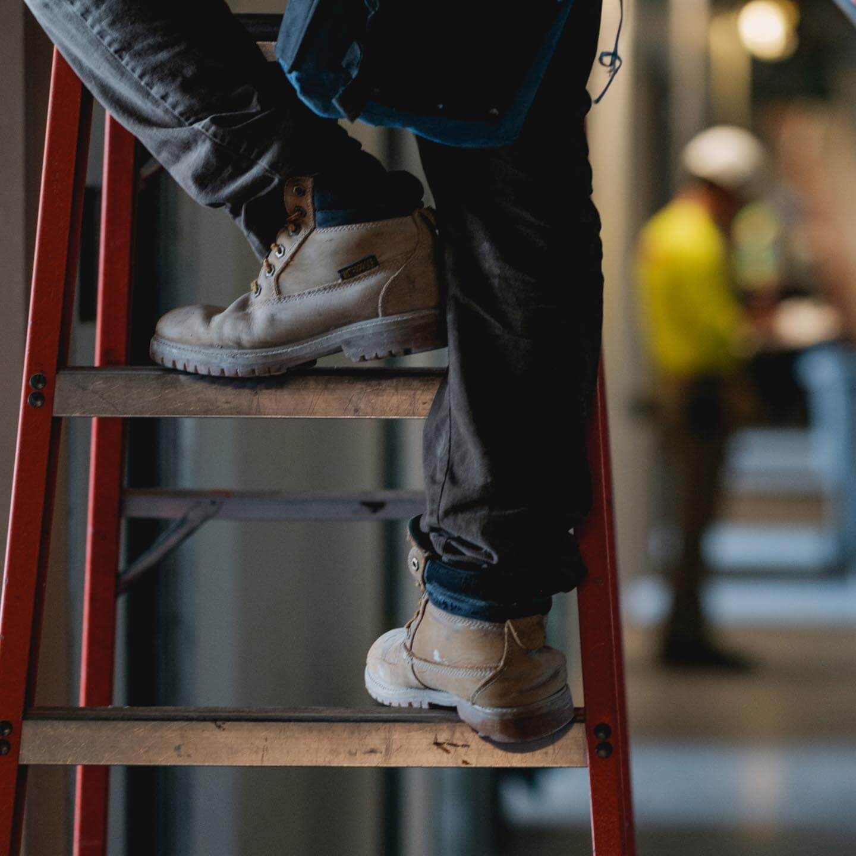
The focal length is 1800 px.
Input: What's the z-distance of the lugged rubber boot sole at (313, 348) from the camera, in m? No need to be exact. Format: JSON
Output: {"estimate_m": 1.7}
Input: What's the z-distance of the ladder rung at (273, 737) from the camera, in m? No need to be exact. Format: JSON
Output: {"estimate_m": 1.6}
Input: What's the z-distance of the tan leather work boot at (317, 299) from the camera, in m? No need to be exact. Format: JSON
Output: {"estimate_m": 1.7}
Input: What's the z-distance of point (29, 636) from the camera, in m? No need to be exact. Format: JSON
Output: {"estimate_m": 1.7}
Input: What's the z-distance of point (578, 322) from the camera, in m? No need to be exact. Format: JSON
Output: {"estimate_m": 1.6}
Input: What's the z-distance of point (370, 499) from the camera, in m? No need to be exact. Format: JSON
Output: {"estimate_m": 2.1}
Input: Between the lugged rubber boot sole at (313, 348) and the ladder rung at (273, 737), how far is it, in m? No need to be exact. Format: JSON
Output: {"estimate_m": 0.4}
